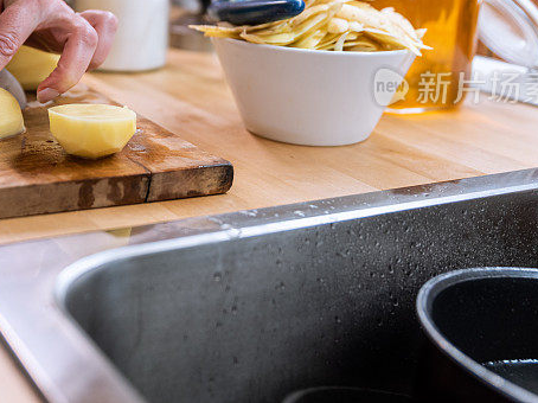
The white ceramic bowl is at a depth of 87.8cm.
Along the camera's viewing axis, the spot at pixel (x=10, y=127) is 84.4cm out.
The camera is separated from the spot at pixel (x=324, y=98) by 87.9cm.
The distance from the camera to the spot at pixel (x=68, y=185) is 76.9cm.
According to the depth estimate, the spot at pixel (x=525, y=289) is 76.1cm from the camera.
